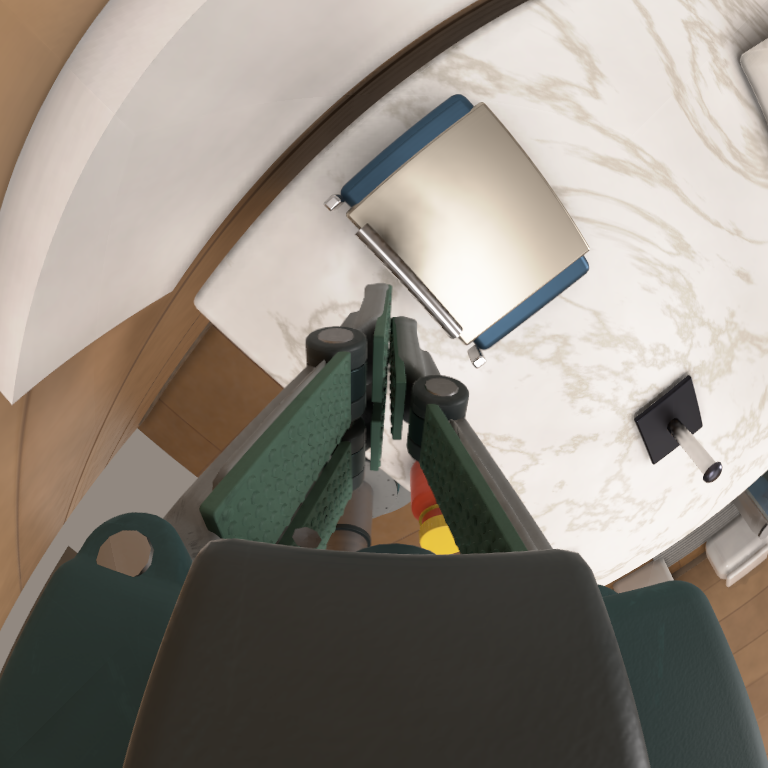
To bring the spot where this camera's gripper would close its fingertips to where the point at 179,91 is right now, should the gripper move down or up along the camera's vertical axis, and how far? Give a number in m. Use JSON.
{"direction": "up", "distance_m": 0.091}

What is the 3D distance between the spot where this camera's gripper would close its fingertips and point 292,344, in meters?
0.178

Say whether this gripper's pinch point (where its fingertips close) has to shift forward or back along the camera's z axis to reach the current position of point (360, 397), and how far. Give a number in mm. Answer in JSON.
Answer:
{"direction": "back", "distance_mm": 54}

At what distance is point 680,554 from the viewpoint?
1.866m

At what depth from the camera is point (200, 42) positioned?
2.82 inches

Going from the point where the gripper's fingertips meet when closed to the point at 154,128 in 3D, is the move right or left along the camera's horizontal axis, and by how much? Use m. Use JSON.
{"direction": "left", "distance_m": 0.088}

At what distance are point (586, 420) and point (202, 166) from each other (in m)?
0.413

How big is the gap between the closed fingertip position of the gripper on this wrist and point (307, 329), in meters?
0.166

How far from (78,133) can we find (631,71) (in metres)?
0.385

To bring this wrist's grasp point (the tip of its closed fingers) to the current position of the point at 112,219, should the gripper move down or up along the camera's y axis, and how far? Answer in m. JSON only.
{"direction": "up", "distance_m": 0.060}

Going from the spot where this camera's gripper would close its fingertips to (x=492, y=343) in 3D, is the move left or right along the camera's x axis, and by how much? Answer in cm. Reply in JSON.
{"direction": "right", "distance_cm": 7.9}

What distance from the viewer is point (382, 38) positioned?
6.37 inches

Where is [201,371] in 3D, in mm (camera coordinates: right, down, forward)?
(-664, -45, 1231)

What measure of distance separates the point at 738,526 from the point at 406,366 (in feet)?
10.176

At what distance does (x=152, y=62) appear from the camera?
6.4cm

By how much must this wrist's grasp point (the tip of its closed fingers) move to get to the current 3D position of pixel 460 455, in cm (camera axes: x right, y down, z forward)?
(1.8, 3.2, -8.0)

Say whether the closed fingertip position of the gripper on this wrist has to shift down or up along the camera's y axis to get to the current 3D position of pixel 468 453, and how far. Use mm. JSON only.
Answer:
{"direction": "down", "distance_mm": 32}

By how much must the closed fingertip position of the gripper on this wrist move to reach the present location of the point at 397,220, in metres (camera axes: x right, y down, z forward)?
(0.006, -0.094, 0.049)

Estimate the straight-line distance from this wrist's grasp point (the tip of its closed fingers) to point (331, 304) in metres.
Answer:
0.153

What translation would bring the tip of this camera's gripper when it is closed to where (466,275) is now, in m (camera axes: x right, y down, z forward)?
(0.054, -0.061, 0.066)
